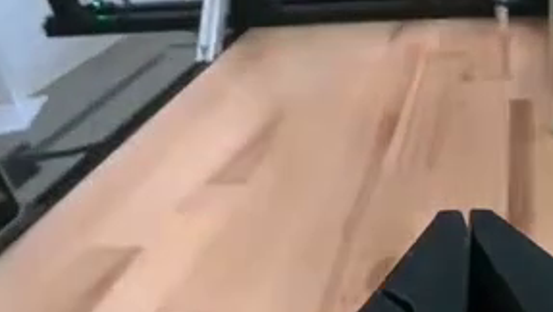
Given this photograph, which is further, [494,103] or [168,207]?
[494,103]

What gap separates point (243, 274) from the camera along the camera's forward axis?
369mm

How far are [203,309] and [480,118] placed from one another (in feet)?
0.844

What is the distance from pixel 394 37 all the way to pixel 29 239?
0.404 metres

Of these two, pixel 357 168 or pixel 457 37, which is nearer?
pixel 357 168

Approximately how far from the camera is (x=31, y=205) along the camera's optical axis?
0.471m

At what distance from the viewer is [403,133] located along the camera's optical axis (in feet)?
1.562

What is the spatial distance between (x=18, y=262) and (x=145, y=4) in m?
0.520

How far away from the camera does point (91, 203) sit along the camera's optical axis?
0.478 metres

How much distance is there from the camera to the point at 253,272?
0.369 metres

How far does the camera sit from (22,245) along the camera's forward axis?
448 mm

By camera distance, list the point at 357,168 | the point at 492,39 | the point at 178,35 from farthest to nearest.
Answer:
the point at 178,35, the point at 492,39, the point at 357,168

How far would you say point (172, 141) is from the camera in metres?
0.543

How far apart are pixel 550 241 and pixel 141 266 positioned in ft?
0.786

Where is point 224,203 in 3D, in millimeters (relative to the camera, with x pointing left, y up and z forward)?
(32, -32, 441)

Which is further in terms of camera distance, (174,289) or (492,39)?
(492,39)

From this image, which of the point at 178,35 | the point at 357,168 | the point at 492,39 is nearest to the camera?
the point at 357,168

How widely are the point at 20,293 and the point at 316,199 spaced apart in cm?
18.0

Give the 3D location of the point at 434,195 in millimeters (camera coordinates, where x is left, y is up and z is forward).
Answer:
(-103, -26, 397)

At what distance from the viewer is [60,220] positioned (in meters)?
0.465

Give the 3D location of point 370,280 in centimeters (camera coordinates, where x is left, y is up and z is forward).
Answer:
(-5.2, -6.7, 33.9)

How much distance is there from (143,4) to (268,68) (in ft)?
0.979

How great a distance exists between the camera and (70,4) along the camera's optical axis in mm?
867
